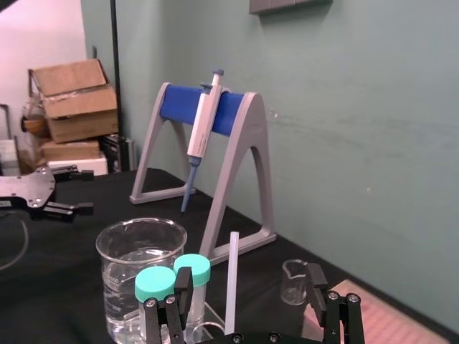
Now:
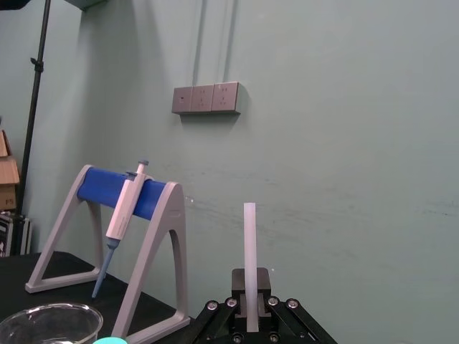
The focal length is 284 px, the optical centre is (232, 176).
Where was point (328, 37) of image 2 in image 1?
out of view
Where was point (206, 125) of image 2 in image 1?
[290, 23]
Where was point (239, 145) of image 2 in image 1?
[332, 43]
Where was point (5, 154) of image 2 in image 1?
[104, 82]
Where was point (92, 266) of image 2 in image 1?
[183, 182]
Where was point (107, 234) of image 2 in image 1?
[189, 152]
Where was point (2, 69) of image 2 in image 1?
out of view
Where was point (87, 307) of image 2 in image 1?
[171, 222]
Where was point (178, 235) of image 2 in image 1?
[260, 152]
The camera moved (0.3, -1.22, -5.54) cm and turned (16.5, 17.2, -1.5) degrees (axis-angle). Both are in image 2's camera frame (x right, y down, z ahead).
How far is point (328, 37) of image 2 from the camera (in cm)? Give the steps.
In image 1: out of view, so can't triangulate
Depth: about 71.9 cm
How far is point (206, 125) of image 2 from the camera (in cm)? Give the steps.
In image 1: (290, 23)
Lens distortion: small
Without the rotation = (290, 23) rotated by (-16.5, -17.2, 1.5) degrees = (204, 119)
Shift in y = 119 - 125 = -6 px, too small to triangulate
Depth: about 92.5 cm
